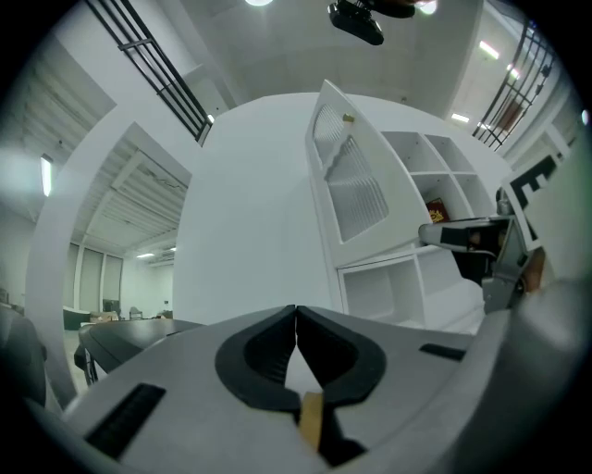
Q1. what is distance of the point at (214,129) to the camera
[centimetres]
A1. 147.2 cm

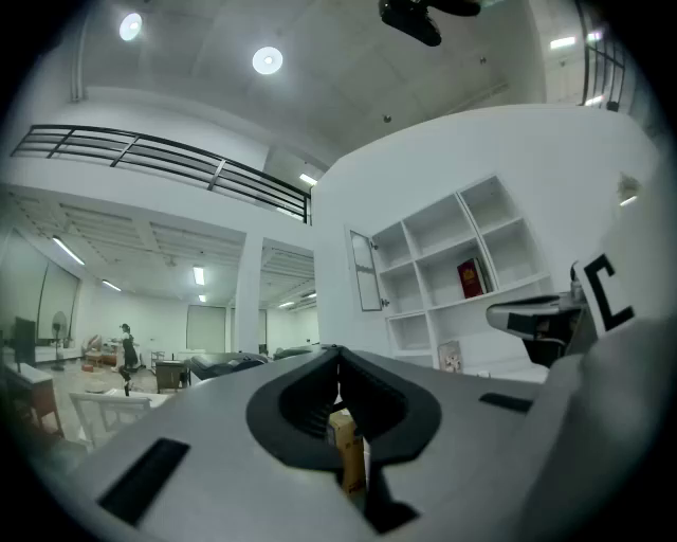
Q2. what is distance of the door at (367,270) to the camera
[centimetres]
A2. 107.7 cm

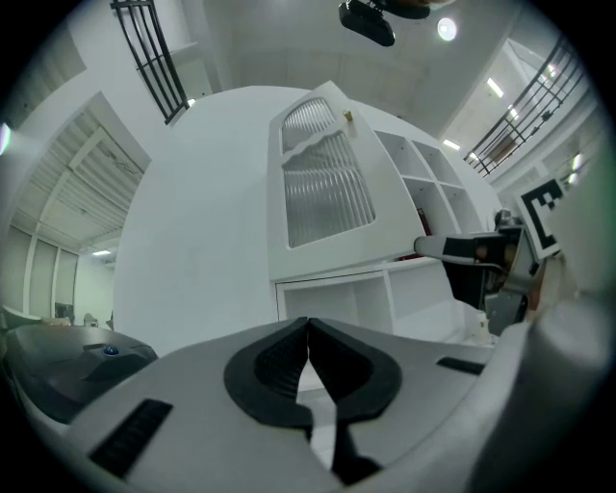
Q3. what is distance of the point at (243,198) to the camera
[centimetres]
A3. 67.0 cm

